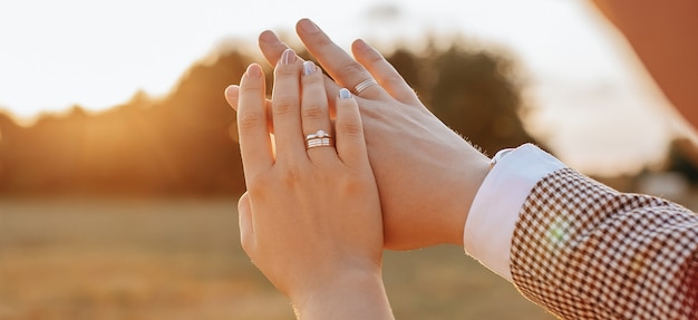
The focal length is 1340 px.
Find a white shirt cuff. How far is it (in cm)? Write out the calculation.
Pixel: (504, 205)
Opposite edges: (480, 261), (532, 145)
Apparent size = √((532 - 480)² + (261 - 145)²) = 127 px
Physical size ≈ 8.2 cm
Distance from the camera = focal length × physical size / apparent size = 1340 × 8.2 / 127 = 86.5 cm
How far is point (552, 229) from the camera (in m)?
0.825
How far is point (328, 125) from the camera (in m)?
0.948
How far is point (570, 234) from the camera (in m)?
0.814
